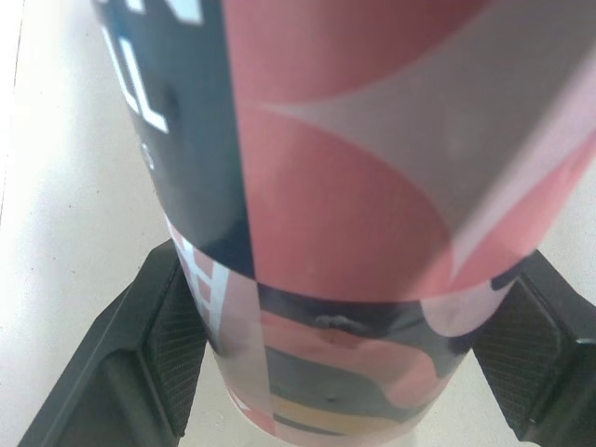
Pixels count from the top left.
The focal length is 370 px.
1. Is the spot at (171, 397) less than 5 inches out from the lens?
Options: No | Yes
Yes
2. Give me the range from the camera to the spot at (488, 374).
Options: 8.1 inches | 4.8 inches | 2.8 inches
2.8 inches
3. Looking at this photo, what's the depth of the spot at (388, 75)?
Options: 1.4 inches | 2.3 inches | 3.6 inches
1.4 inches
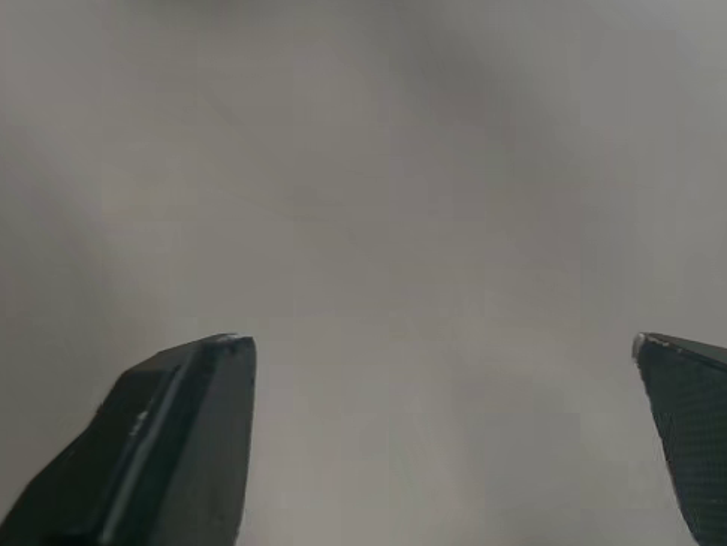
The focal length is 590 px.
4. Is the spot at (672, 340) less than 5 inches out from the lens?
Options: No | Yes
Yes
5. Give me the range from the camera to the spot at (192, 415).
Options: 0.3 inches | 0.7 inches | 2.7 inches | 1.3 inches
2.7 inches
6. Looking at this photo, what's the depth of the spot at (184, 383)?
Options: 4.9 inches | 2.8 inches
2.8 inches
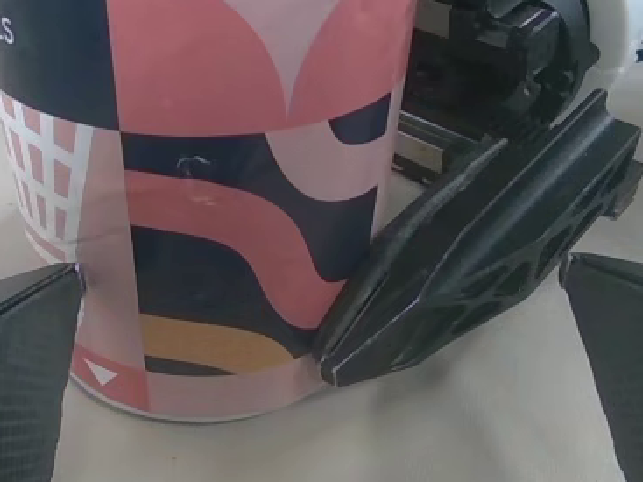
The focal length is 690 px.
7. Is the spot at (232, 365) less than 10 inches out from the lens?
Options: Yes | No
Yes
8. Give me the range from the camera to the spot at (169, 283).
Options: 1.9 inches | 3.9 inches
3.9 inches
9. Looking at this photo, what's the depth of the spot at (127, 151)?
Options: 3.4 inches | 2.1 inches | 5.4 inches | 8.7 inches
3.4 inches
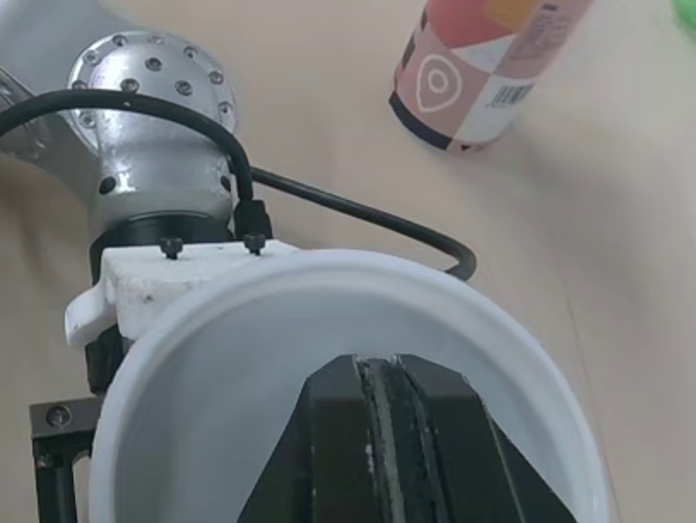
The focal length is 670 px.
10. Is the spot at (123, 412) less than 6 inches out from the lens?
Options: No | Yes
Yes
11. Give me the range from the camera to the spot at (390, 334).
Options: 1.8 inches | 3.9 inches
3.9 inches
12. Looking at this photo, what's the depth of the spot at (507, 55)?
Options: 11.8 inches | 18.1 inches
11.8 inches
